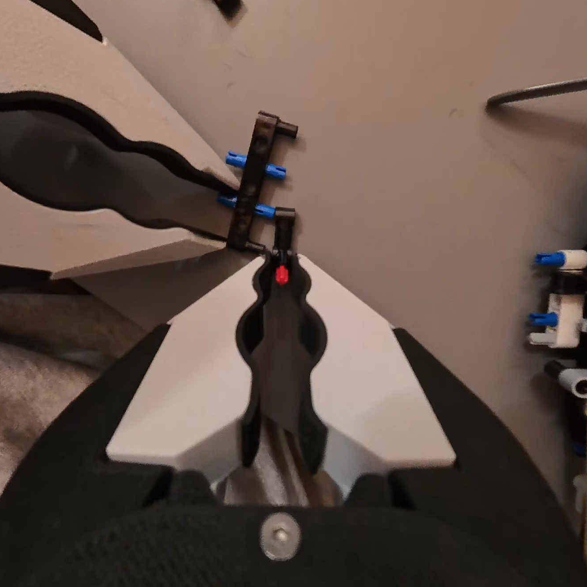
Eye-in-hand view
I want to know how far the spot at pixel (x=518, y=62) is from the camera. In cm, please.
13.1
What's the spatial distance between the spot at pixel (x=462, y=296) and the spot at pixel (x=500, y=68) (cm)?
8.7
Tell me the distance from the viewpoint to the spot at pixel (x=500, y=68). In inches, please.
5.2
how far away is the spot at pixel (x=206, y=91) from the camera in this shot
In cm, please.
13.9
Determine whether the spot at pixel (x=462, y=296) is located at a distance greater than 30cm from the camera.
no
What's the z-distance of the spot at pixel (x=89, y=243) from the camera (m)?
0.107
